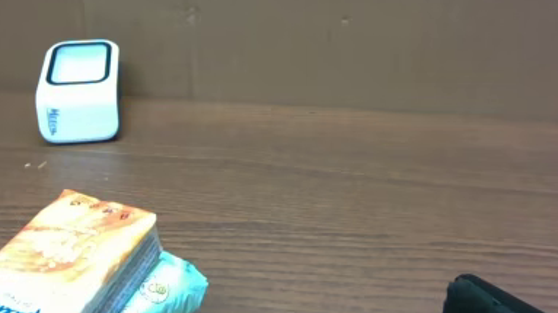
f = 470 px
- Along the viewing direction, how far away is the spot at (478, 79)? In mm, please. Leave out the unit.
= 591
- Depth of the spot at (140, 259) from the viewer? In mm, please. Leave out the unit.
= 190
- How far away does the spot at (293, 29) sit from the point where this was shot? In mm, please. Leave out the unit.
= 580
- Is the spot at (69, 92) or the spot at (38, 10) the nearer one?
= spot at (69, 92)
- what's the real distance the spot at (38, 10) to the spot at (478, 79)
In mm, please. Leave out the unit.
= 574
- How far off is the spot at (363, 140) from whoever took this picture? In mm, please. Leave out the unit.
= 554
